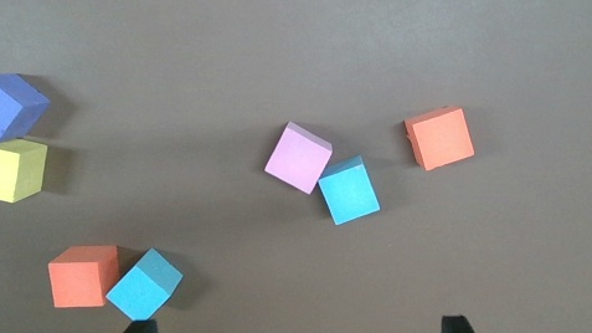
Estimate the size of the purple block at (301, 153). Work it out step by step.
Physical size: about 6.4 cm
Opposite edges: (287, 181), (312, 134)
Size in pixels = sqrt((312 - 287)^2 + (181 - 134)^2) = 53 px
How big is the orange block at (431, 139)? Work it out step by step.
Physical size: about 6.7 cm
Opposite edges: (412, 146), (467, 128)
Size in pixels = sqrt((467 - 412)^2 + (146 - 128)^2) = 58 px
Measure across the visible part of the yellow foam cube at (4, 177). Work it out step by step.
Physical size: about 7.2 cm
Opposite edges: (2, 200), (9, 140)
Size in pixels = sqrt((9 - 2)^2 + (200 - 140)^2) = 60 px
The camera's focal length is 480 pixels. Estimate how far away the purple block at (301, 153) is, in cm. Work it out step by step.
Distance = focal length * physical size / size in pixels = 480 * 6.4 / 53 = 58.0 cm
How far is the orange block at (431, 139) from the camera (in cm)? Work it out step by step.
Distance = focal length * physical size / size in pixels = 480 * 6.7 / 58 = 55.4 cm
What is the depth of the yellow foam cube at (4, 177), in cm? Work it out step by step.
Distance = focal length * physical size / size in pixels = 480 * 7.2 / 60 = 57.6 cm
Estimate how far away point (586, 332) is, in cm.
67.8
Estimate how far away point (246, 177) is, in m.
0.637
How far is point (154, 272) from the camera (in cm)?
61.1
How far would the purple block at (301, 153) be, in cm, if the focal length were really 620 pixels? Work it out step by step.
Distance = focal length * physical size / size in pixels = 620 * 6.4 / 53 = 74.9 cm
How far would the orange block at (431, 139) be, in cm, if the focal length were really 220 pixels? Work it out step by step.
Distance = focal length * physical size / size in pixels = 220 * 6.7 / 58 = 25.4 cm
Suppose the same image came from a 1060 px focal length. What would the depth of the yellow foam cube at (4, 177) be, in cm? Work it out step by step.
Distance = focal length * physical size / size in pixels = 1060 * 7.2 / 60 = 127.2 cm
